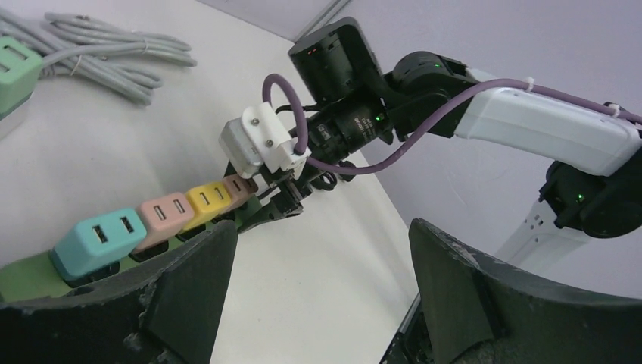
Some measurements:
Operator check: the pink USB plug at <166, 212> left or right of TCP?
left
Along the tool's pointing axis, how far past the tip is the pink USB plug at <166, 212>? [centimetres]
6.0 cm
